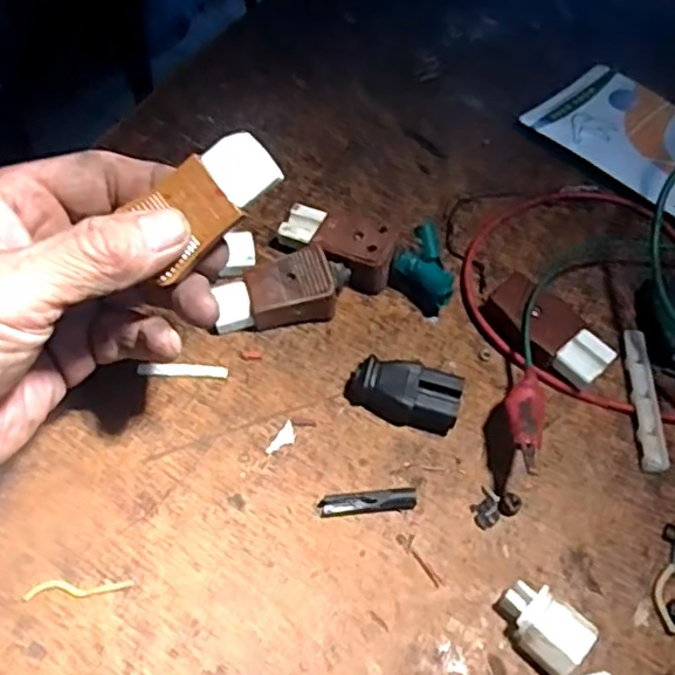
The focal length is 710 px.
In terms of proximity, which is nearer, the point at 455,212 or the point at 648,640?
the point at 648,640

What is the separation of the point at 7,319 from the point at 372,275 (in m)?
0.184

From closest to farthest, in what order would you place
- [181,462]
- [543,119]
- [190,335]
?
[181,462]
[190,335]
[543,119]

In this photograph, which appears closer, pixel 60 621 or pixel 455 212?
pixel 60 621

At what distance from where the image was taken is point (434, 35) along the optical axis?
0.476 meters

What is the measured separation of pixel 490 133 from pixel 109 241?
28.2 cm

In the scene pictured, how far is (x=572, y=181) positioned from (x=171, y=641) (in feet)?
1.028

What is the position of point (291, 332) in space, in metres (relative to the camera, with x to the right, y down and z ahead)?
(-0.022, -0.002, 0.342)

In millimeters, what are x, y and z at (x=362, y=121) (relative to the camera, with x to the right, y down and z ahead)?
(14, -130, 424)

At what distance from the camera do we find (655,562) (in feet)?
0.970

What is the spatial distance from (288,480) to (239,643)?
0.217 ft

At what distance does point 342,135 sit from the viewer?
417mm

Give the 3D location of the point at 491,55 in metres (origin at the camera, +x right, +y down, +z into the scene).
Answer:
(0.101, -0.186, 0.468)

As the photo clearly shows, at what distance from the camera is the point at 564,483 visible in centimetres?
31.1

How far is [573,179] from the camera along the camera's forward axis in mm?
409

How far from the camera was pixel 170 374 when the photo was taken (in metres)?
0.323

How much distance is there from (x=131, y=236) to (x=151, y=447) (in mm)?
117

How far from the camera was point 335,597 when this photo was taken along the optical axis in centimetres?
27.9

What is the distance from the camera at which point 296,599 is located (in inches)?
10.93

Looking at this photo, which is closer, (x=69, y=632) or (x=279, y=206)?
(x=69, y=632)

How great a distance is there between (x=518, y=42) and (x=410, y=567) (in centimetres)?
35.6

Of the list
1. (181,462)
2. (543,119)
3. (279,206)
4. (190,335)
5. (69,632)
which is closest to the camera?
(69,632)

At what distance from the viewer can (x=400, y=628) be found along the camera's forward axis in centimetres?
27.5
